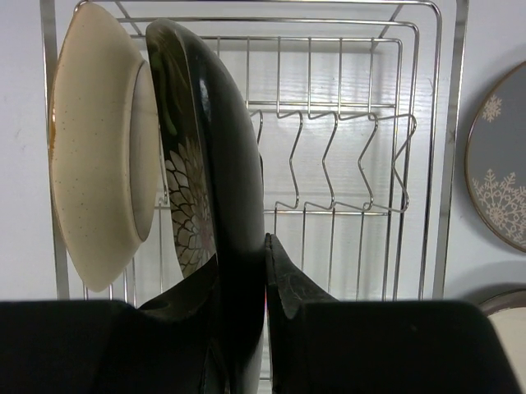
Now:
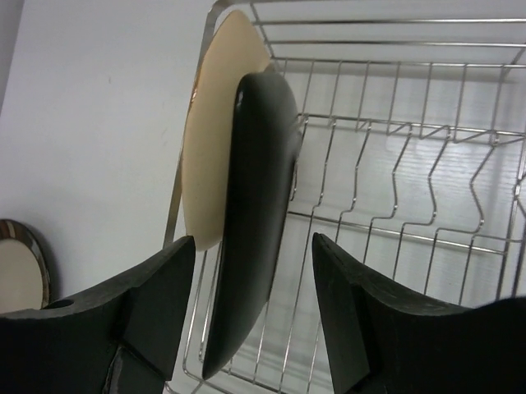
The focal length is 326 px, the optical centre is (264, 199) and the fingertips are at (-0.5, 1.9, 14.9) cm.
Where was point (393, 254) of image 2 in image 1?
[299, 228]
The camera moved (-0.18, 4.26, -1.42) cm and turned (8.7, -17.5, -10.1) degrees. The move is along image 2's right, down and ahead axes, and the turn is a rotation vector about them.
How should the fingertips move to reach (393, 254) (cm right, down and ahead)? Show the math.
Same point in image 1: (299, 228)
Lens distortion: small
With the camera's turn undone = (299, 228) rotated by (-8.7, 17.5, 10.1) degrees = (398, 300)
Disparity in y = 300 - 254 = 46 px
Pixels from centre = 300 - 199 = 101 px
Depth = (focal length * move down - pixels from centre * move ahead) / disparity = (326 * 4.26 - 101 * (-1.42)) / 46 = (1388.76 - (-143.42)) / 46 = 1532.18 / 46 = 33.3 cm
Right of the camera = (x - centre x) * depth / focal length = (393 - 264) * 33.3 / 326 = 13.2 cm
Down from the camera = (y - centre y) * depth / focal length = (254 - 199) * 33.3 / 326 = 5.6 cm
From the fingertips = (right, down, depth) - fingertips = (13.2, 5.6, 33.3) - (-0.5, 1.9, 14.9) = (13.7, 3.7, 18.4) cm
Between the fingers? no
